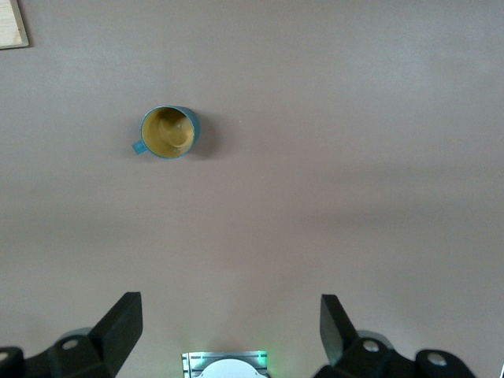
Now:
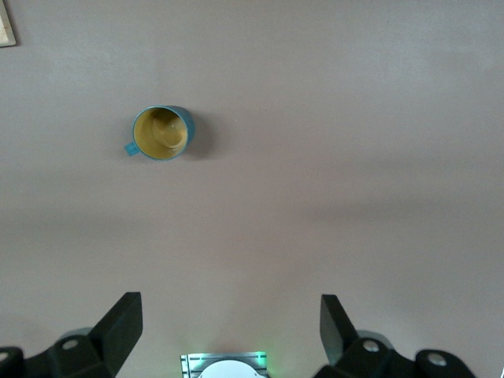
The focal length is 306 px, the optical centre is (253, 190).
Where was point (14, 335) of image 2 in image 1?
[17, 332]
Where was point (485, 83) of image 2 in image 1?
[482, 87]
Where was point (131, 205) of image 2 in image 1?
[136, 204]
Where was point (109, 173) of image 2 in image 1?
[115, 172]
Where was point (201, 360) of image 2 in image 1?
[202, 359]
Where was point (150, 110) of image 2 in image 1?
[157, 110]
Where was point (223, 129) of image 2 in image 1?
[227, 130]
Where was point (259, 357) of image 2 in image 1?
[259, 356]
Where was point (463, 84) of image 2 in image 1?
[461, 89]
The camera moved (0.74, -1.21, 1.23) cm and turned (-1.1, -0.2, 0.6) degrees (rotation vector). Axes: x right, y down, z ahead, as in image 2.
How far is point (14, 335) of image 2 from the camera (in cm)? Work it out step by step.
In image 1: (17, 332)
Lens distortion: small
Corrected for the turn = (17, 332) rotated by (1.1, 0.2, -0.6) degrees = (22, 327)
Shift in x = 22 - 14 = 8 px, too small to triangulate
Estimated depth: about 66.1 cm
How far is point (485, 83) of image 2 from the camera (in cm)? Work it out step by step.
In image 1: (482, 87)
Lens distortion: small
Corrected for the turn = (482, 87) rotated by (1.1, 0.2, -0.6) degrees = (484, 78)
Shift in y = 78 - 83 = -5 px, too small to triangulate
Estimated depth: about 52.1 cm
